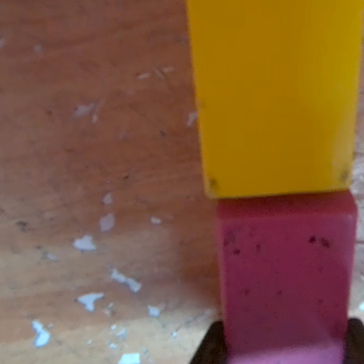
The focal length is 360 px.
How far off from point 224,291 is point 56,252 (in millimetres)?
42

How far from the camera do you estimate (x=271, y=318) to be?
0.08 meters

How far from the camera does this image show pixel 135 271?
99 millimetres

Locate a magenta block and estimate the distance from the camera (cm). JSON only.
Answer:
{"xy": [285, 301], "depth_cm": 7.9}

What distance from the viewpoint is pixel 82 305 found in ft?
0.35

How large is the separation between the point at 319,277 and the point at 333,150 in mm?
28

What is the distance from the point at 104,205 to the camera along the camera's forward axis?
0.297 feet

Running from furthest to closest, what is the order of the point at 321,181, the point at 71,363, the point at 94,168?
the point at 71,363
the point at 94,168
the point at 321,181

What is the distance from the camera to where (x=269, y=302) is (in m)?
0.08

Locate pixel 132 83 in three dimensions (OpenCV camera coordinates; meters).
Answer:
(-0.009, -0.018, 0.076)

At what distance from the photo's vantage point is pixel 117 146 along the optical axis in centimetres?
8.3

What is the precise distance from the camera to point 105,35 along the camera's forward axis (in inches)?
2.83

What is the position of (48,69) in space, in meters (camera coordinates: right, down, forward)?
(-0.024, -0.020, 0.077)

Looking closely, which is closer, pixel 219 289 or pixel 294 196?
pixel 294 196

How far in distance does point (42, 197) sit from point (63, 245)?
1.3 centimetres

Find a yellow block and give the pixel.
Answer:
(275, 5)

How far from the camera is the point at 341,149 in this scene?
62 mm
